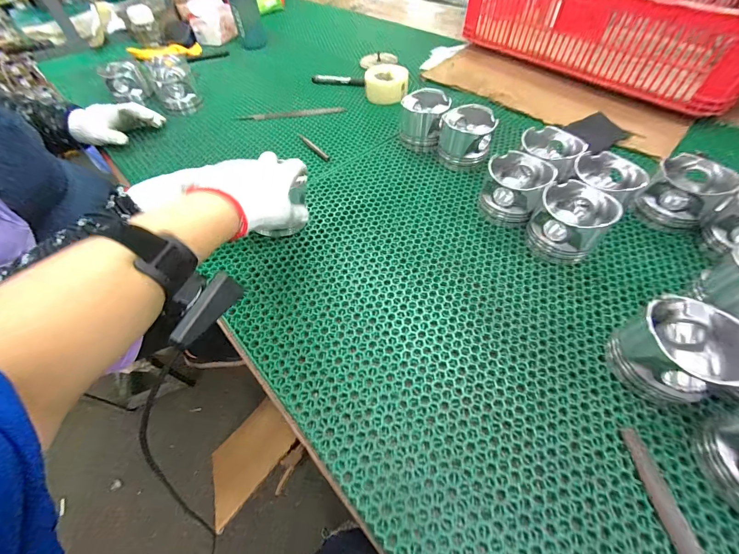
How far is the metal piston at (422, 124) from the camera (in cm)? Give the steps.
Opposite edges: (425, 87), (425, 153)
Actual size ≈ 12.2 cm
Apparent size = 153 - 87 = 66 px
Focal length ≈ 310 px
Depth = focal length × actual size / apparent size = 310 × 12.2 / 66 = 57.3 cm
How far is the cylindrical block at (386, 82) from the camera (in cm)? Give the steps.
Opposite edges: (364, 84), (408, 84)
Actual size ≈ 10.0 cm
Apparent size = 408 - 364 = 44 px
Depth = focal length × actual size / apparent size = 310 × 10.0 / 44 = 70.5 cm
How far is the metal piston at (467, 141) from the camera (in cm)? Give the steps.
Opposite edges: (467, 104), (467, 169)
Actual size ≈ 11.6 cm
Apparent size = 169 - 104 = 65 px
Depth = focal length × actual size / apparent size = 310 × 11.6 / 65 = 55.3 cm
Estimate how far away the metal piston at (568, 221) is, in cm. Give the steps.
Opposite edges: (590, 186), (551, 262)
Actual size ≈ 11.5 cm
Apparent size = √((590 - 551)² + (262 - 186)²) = 85 px
Depth = focal length × actual size / apparent size = 310 × 11.5 / 85 = 41.9 cm
